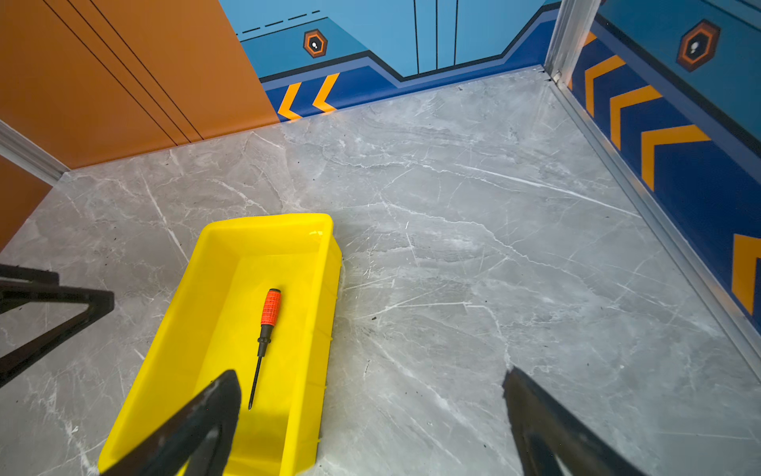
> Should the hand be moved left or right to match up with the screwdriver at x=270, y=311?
My answer: left.
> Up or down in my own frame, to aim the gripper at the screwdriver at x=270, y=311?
In gripper coordinates, pointing straight at the screwdriver at x=270, y=311 requires the gripper to move down.
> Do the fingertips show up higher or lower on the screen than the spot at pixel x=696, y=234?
In the image, the fingertips appear lower than the spot at pixel x=696, y=234.
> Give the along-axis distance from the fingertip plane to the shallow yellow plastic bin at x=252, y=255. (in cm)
28 cm in the pointing direction.
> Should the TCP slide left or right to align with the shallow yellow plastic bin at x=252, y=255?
Left, judging by the image.
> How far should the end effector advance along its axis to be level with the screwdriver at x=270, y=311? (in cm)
19 cm more.
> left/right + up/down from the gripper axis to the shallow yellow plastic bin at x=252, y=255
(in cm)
Move the gripper 17 cm left and 12 cm down.
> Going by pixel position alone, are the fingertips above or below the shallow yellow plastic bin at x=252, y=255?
The fingertips appear below the shallow yellow plastic bin at x=252, y=255 in the picture.
